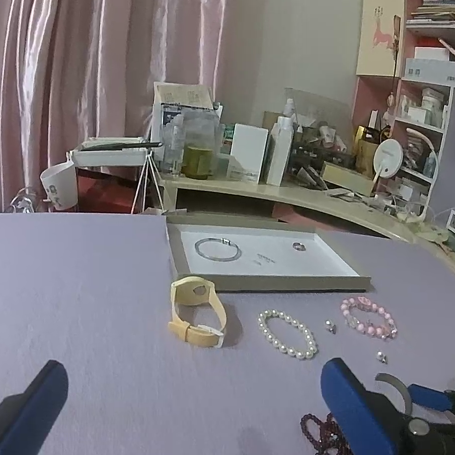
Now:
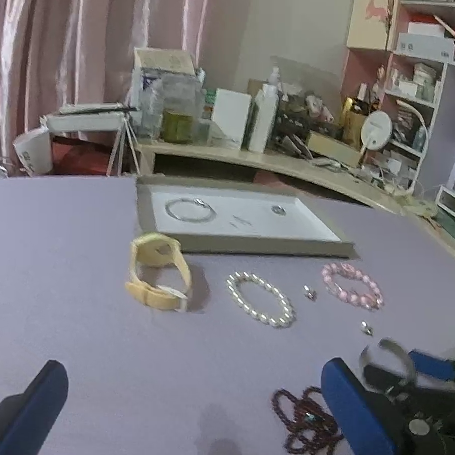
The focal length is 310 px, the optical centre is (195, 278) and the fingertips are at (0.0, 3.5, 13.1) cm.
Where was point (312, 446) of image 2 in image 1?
out of view
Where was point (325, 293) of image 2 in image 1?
[345, 326]
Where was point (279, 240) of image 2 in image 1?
[301, 277]
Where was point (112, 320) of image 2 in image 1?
[156, 356]
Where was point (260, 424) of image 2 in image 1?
[291, 444]
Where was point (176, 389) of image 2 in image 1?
[217, 416]
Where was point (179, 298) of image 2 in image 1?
[217, 335]
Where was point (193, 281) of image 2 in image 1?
[227, 319]
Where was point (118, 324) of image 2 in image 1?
[162, 360]
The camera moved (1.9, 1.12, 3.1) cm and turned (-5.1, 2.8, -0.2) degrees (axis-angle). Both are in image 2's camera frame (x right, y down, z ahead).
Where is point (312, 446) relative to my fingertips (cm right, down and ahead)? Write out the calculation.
Same point in image 1: out of view, so can't triangulate
Estimated depth ≈ 18.0 cm
Right of the camera ≈ 8.1 cm
Down from the camera ≈ 11.6 cm
Offset = (right, down, depth) - fingertips = (8.1, 11.6, 18.0) - (0.0, 3.5, 13.1) = (8.1, 8.1, 4.9) cm
Between the fingers? no
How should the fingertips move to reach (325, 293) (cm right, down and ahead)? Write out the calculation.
Same point in image 1: (345, 326)
Lens distortion: too large to triangulate
Estimated depth ≈ 33.2 cm
Right of the camera ≈ 14.9 cm
Down from the camera ≈ 1.7 cm
Offset = (right, down, depth) - fingertips = (14.9, 1.7, 33.2) - (0.0, 3.5, 13.1) = (14.9, -1.8, 20.1) cm
Between the fingers? no
